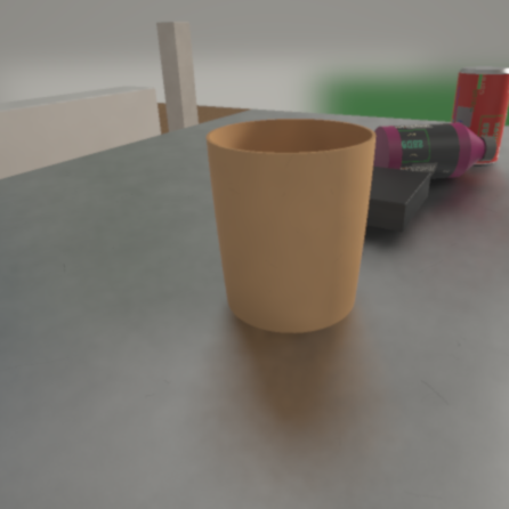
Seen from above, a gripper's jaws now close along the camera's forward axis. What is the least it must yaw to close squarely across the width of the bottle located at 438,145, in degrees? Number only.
5
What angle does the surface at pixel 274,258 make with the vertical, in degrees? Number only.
3
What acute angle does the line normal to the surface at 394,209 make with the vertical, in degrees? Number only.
89
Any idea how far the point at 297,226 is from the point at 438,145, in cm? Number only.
33.6
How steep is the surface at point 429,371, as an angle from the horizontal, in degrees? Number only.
0
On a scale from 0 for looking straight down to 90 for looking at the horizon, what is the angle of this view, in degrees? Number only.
63
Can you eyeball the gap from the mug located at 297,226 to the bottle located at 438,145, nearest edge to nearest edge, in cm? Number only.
17.3
